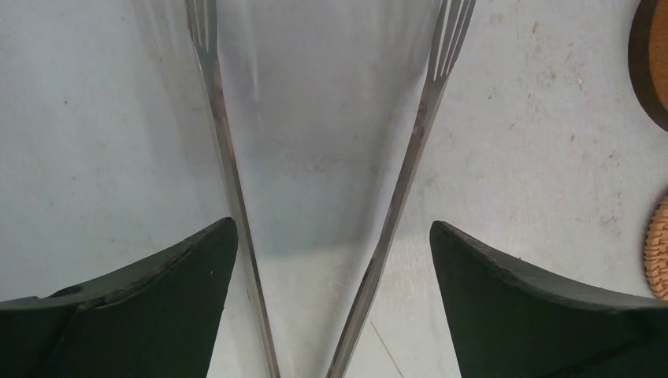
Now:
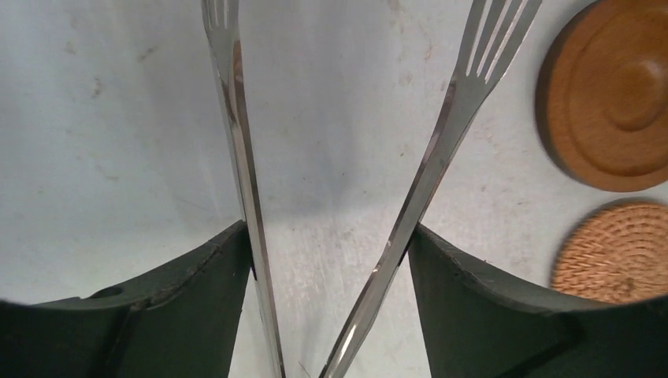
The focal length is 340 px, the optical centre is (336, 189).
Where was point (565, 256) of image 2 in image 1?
[662, 215]
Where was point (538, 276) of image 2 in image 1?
[629, 238]
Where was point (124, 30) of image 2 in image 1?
out of view
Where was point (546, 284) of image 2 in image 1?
[638, 248]
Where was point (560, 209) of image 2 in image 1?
[654, 164]
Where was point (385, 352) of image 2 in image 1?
hidden
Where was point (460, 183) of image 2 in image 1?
[548, 131]
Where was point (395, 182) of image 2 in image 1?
[482, 126]
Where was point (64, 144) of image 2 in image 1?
[149, 72]
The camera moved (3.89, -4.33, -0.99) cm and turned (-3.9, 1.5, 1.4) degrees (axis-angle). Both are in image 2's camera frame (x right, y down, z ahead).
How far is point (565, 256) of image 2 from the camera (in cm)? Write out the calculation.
In image 1: (662, 215)
Lens distortion: small
Without the rotation = (662, 215) rotated by (3.9, -1.5, -1.4) degrees = (645, 184)
Disparity in x = 645 - 565 = 80 px
Pixels from centre = 645 - 336 = 309 px
Depth = (focal length * move right - pixels from centre * move ahead) / disparity = (340 * 3.89 - 309 * (-0.99)) / 80 = (1322.6 - (-305.91)) / 80 = 1628.51 / 80 = 20.4 cm
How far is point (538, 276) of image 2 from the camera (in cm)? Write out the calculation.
In image 1: (629, 238)
Lens distortion: small
Without the rotation = (629, 238) rotated by (3.9, -1.5, -1.4) degrees = (613, 207)
Disparity in x = 613 - 538 = 75 px
Pixels from centre = 613 - 336 = 277 px
Depth = (focal length * move right - pixels from centre * move ahead) / disparity = (340 * 3.89 - 277 * (-0.99)) / 75 = (1322.6 - (-274.23)) / 75 = 1596.83 / 75 = 21.3 cm
